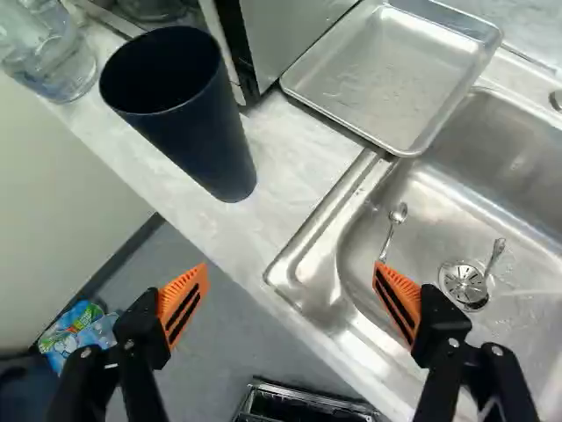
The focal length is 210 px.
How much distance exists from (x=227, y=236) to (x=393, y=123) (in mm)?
289

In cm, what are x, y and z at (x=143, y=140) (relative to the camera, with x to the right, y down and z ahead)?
(-23.7, -13.1, 33.7)

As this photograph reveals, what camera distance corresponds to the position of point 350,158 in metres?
0.297

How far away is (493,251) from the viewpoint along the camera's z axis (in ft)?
1.458

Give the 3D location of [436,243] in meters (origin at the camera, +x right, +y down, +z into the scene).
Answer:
(0.329, 0.051, 0.461)

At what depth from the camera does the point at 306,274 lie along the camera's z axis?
0.258m

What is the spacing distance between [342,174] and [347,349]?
217 mm

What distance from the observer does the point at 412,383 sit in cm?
21.8

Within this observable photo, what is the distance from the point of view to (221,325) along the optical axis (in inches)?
39.46

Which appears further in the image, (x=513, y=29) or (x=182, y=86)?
(x=513, y=29)

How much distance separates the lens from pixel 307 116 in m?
0.323

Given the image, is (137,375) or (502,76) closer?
(137,375)

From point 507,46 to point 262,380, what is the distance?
127.2cm

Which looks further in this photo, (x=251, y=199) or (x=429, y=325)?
(x=251, y=199)

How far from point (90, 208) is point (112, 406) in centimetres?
92.7

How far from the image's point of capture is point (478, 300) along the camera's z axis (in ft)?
1.407

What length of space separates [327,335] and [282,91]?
362mm

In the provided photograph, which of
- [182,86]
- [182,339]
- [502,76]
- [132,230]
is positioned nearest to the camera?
[182,86]

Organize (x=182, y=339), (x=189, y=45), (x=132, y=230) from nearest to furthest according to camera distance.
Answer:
(x=189, y=45) → (x=182, y=339) → (x=132, y=230)

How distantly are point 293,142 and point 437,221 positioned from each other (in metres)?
0.383

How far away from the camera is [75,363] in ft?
0.305

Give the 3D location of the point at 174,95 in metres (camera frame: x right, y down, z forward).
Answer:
(-0.109, -0.120, 0.197)

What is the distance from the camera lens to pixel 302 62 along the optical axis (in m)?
0.331
